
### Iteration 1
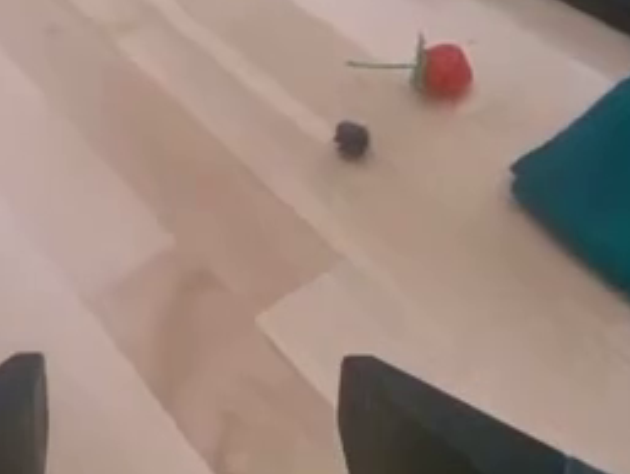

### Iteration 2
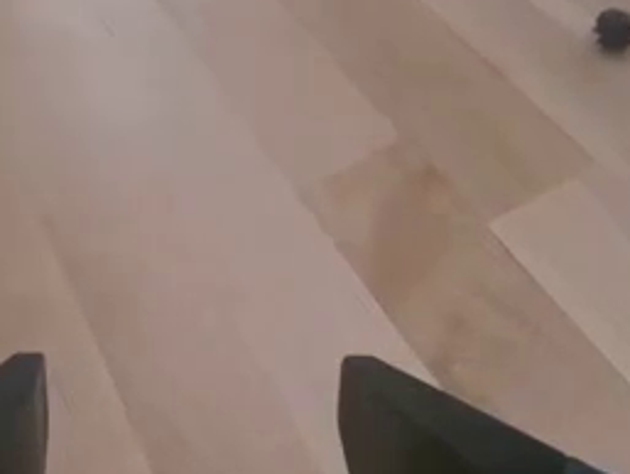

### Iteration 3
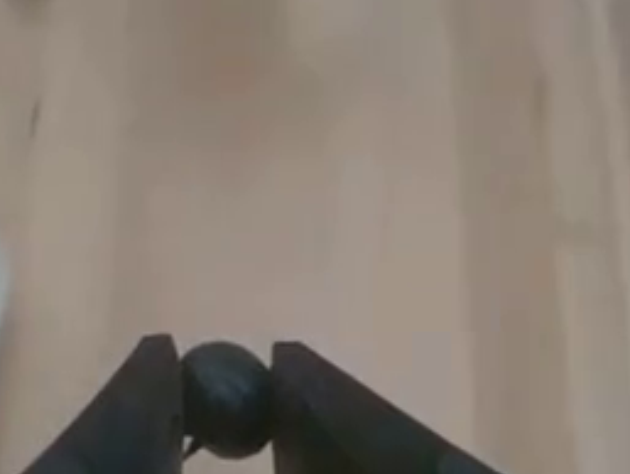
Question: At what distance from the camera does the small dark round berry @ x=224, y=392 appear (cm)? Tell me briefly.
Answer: Somewhere near 10.0 centimeters.

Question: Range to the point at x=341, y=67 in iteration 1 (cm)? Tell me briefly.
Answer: About 40.3 centimeters from the camera.

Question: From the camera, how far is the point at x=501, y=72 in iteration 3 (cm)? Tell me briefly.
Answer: Around 50.4 centimeters.

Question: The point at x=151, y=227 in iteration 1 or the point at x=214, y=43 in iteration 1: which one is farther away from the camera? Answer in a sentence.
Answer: That would be the point at x=214, y=43 in iteration 1.

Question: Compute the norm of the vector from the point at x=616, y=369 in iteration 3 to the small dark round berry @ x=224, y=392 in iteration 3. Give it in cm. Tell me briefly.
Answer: Just about 38.7 centimeters.

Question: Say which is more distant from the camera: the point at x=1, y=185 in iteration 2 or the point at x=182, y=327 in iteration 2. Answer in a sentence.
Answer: The point at x=1, y=185 in iteration 2 is further away.

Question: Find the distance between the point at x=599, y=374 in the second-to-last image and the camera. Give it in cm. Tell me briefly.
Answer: Estimated at 26.3 centimeters.

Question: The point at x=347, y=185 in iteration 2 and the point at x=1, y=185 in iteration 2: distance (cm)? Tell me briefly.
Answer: approx 14.5 centimeters

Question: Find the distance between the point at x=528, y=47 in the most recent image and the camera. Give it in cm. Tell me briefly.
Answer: Estimated at 51.4 centimeters.

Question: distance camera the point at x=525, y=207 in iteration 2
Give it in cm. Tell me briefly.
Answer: About 30.1 centimeters from the camera.

